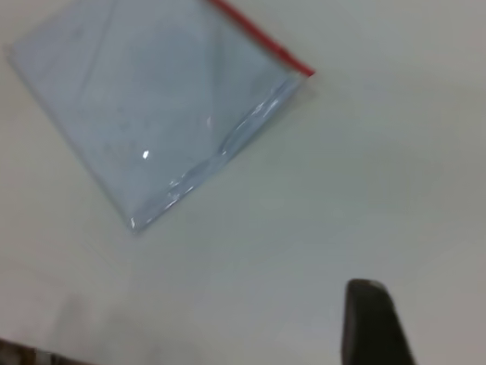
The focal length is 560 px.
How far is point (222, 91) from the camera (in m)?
0.586
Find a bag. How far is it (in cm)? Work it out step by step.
Pixel: (151, 76)
Opposite edges: (69, 142), (243, 16)
Span in the image = sqrt((243 - 69)^2 + (142 - 16)^2) = 215 px
Actual span ≈ 23.2 cm
Depth = focal length * actual span / span in the image = 560 * 23.2 / 215 = 60.4 cm
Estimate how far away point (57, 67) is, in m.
0.658
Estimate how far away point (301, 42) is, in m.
0.587
